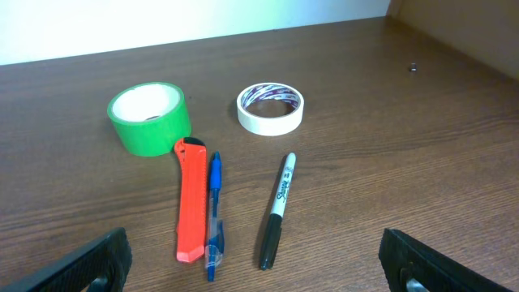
If I want the jaws centered on the blue pen at (215,246) vertically in the wrist view, how far up or down do I go? I need it in inches.
Answer:
Down: 4.2 inches
Quick check: fingertips to the white roll at (276,126), along the approach axis, how far? I need it in inches.
Answer:
9.6 inches
How far is it from the fingertips to the green roll at (147,110)? I need it in inches.
Answer:
12.6 inches
Is the gripper's aim off the white roll at (276,126) by no more than 1.1 inches?
Answer:
No
How far to the left or right of where the gripper is pointing is the orange cutter at (190,147)? I need it in inches.
Answer:
Left: 3.1 inches
The orange cutter at (190,147) — how far ahead of the fingertips along the approach axis? I need it in inches.
Answer:
8.1 inches
Quick check: fingertips to the marker at (272,231), along the approach axis, how far? I need it in inches.
Answer:
4.4 inches
sideways move needed to align with the marker at (272,231)? I need it in inches.
Answer:
Right: 0.5 inches
